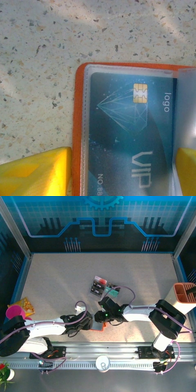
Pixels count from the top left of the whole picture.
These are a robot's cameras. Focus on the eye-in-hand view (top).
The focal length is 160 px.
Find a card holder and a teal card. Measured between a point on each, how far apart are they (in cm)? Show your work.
Card holder: pixel (77, 134), depth ≈ 9.3 cm
Teal card: pixel (122, 122), depth ≈ 8.9 cm
Gap across the image ≈ 2.7 cm
Depth gap = 9.3 - 8.9 = 0.4 cm
Distance = sqrt(gap across the image^2 + depth gap^2) = sqrt(2.7^2 + 0.4^2) = 2.7 cm
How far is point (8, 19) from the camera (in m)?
0.095
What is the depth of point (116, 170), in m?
0.088
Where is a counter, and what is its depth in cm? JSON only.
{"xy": [39, 49], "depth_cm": 9.7}
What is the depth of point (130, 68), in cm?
9.4
